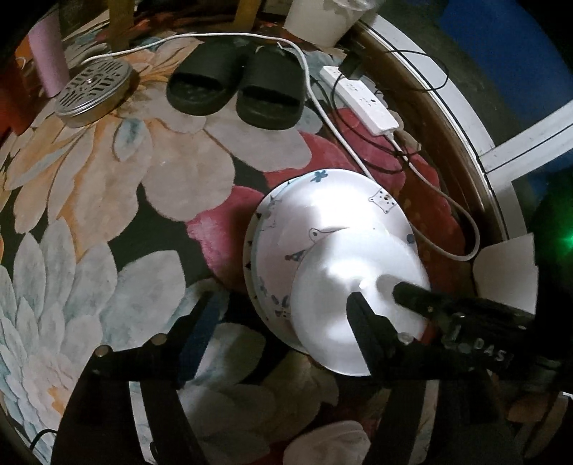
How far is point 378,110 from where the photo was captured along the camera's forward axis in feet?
1.131

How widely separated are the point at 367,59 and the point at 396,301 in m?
0.420

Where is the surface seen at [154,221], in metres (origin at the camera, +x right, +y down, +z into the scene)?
(-0.134, -0.017, 0.197)

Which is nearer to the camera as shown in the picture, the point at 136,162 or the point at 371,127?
the point at 136,162

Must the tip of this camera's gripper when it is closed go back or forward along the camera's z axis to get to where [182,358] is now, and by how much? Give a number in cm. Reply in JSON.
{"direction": "back", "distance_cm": 6.5}

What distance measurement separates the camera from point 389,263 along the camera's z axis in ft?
0.518

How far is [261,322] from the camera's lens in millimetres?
209

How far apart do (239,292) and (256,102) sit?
0.234 metres

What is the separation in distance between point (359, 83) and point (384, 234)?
1.254 feet

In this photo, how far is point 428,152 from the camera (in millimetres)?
421

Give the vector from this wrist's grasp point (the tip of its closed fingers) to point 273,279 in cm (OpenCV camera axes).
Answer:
(-1.0, 0.1, 5.8)

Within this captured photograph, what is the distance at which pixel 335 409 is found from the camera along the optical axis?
0.644ft

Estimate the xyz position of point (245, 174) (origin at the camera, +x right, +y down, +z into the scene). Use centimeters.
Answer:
(-4.7, -7.4, 24.4)

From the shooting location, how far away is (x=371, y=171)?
32.2cm

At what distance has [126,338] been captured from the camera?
157mm

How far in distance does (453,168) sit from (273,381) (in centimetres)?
53.7

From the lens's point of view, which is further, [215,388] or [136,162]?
[136,162]

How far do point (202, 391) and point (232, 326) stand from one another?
3.10 inches

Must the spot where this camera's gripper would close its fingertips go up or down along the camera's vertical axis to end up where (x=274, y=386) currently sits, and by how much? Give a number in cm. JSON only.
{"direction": "down", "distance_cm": 12.0}

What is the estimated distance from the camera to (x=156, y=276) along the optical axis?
0.607ft

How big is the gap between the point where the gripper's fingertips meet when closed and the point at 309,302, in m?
0.026

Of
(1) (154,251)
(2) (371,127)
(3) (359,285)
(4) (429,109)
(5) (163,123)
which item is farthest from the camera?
(4) (429,109)

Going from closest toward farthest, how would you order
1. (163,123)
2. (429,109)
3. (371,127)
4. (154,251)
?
(154,251) → (163,123) → (371,127) → (429,109)

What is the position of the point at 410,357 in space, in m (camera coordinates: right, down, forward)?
(0.046, 0.044, 0.064)

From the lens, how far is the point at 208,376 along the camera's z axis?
0.578ft

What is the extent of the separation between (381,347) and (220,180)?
22.1 cm

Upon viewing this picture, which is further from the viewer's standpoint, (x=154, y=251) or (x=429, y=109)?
(x=429, y=109)
